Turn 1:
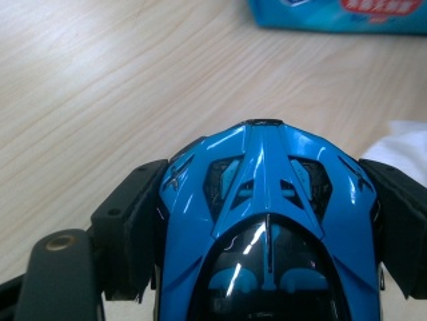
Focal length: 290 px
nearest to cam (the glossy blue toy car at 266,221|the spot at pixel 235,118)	glossy blue toy car at 266,221
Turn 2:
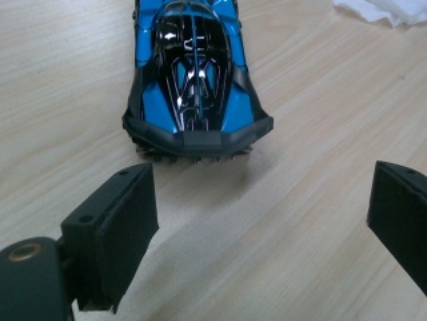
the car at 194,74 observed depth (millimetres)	143
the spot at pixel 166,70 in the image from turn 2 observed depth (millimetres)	145
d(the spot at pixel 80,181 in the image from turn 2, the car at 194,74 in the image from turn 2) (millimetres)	76
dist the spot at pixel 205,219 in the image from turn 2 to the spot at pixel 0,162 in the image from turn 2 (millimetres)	101
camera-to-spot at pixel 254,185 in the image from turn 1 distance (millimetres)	75
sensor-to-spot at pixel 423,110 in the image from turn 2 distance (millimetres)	206
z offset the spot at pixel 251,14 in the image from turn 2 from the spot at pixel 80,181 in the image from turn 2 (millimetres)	84
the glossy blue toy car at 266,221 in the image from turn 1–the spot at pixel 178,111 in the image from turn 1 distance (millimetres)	141
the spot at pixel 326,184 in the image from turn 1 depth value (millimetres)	76
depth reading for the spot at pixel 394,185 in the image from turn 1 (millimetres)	74
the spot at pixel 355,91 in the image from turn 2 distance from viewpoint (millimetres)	204
